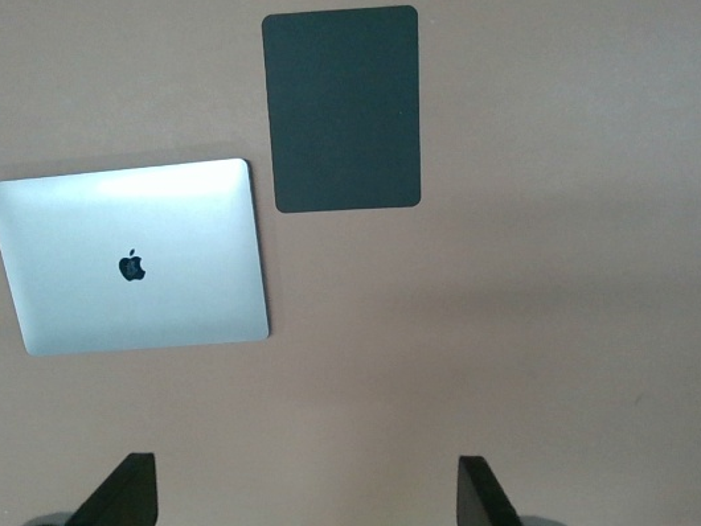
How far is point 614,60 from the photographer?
1.832 feet

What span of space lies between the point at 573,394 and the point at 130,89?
63.1cm

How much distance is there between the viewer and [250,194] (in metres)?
0.577

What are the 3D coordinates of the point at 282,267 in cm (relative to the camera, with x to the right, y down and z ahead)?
(-8.0, 0.6, 60.1)

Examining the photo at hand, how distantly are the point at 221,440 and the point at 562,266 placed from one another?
1.549 feet

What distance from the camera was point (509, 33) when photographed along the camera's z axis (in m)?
0.553

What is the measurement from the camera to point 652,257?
0.598m

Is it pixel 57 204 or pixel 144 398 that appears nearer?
pixel 57 204

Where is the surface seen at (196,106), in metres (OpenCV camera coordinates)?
(-0.169, -0.172, 0.566)

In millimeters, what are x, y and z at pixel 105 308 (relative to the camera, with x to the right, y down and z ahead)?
(-295, 55, 605)

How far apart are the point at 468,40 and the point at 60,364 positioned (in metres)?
0.612

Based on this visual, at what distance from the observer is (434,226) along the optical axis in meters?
0.592

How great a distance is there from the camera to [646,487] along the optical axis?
0.656 meters

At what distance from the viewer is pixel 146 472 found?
139mm

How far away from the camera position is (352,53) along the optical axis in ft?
1.820

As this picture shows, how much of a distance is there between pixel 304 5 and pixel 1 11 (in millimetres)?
324

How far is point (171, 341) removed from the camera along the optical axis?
0.613m

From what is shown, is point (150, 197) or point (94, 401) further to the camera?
point (94, 401)

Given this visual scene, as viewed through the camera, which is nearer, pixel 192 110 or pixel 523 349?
pixel 192 110

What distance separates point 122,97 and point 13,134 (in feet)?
0.439

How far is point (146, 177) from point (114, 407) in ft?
0.970
